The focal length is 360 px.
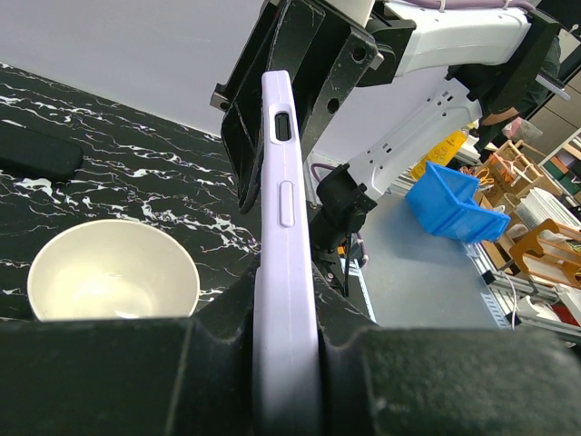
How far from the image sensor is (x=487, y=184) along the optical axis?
133.34 inches

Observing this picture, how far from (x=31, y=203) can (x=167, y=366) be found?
514 millimetres

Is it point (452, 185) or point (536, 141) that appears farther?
point (536, 141)

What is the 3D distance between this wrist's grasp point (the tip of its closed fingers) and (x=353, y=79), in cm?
13.2

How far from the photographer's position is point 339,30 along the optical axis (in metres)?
0.21

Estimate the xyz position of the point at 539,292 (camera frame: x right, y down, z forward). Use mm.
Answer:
(620, 177, 876)

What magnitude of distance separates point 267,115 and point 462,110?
0.42 metres

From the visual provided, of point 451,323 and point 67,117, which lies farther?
point 451,323

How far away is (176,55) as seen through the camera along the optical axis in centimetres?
67.4

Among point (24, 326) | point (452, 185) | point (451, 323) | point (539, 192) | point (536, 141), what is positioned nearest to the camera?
point (24, 326)

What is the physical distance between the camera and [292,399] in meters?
0.06

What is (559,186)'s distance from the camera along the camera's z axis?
3195mm

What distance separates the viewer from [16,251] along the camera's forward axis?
392 mm

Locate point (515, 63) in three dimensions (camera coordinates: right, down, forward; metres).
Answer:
(0.268, -0.190, 0.420)

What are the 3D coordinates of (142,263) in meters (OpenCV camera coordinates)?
(-0.176, 0.050, 0.414)

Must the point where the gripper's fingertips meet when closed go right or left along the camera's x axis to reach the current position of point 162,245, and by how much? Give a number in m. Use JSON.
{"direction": "left", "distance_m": 0.148}

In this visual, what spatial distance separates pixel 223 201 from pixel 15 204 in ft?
0.94

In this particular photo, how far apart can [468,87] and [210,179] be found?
427mm

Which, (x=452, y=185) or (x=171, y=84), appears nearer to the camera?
(x=171, y=84)

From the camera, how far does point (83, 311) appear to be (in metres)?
0.37

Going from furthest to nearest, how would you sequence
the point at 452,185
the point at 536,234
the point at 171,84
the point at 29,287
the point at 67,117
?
the point at 536,234 > the point at 452,185 > the point at 171,84 > the point at 67,117 > the point at 29,287

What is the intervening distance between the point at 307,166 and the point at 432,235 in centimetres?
35.4

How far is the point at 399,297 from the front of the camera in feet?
2.12

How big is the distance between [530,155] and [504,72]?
4.23 meters

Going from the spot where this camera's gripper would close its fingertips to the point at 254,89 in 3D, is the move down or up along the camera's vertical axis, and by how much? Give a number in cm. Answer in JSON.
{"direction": "up", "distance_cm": 10.4}

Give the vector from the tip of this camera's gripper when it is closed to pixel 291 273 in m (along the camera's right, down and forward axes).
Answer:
(0.002, -0.008, -0.071)

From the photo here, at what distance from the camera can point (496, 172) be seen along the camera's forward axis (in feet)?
11.22
